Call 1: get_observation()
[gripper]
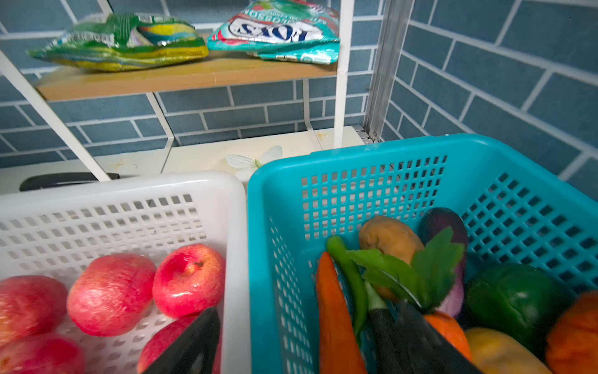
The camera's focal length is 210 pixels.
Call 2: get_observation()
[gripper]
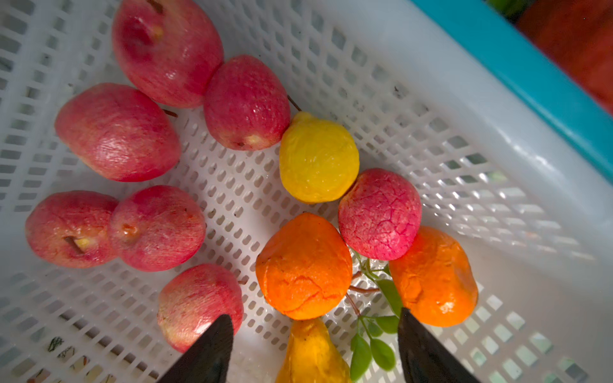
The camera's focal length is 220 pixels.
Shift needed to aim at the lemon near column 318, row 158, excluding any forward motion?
0.6 cm right / 5.2 cm up
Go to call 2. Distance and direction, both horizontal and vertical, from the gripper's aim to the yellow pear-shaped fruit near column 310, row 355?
0.1 cm right / 8.5 cm down
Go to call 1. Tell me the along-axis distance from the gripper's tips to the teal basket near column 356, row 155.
14.2 cm
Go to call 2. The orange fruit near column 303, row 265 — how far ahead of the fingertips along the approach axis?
3.4 cm
